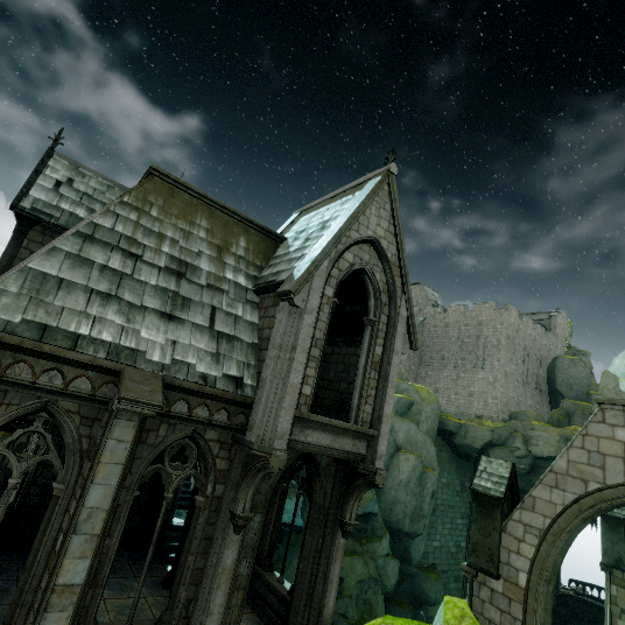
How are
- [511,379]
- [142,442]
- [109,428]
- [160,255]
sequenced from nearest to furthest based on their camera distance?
[109,428]
[142,442]
[160,255]
[511,379]

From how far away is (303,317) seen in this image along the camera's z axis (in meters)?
10.0

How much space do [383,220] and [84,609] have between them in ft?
40.7

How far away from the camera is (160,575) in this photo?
1293 cm

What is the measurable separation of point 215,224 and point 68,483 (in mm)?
8129

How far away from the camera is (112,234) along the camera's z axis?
30.5 feet

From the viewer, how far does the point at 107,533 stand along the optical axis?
7.59m

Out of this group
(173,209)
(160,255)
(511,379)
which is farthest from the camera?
(511,379)

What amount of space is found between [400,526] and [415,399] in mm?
9664

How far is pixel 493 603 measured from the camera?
485 inches

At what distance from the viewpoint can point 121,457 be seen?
302 inches

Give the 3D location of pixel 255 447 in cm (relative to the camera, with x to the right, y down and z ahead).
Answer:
(-138, 318, 900)

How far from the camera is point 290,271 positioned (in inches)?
422

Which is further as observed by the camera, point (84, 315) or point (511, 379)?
point (511, 379)

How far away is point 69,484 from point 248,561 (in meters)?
5.06

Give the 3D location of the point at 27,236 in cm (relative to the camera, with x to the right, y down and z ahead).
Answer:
(-851, -229, 1048)

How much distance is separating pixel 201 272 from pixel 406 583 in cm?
2942

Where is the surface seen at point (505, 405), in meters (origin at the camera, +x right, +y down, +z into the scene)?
(18.36, 8.75, 37.61)

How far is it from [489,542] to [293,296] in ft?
33.7

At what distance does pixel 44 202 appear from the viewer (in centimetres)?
1084

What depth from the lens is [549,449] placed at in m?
31.3

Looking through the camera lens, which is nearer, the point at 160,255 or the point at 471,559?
the point at 160,255

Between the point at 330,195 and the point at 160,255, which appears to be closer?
the point at 160,255
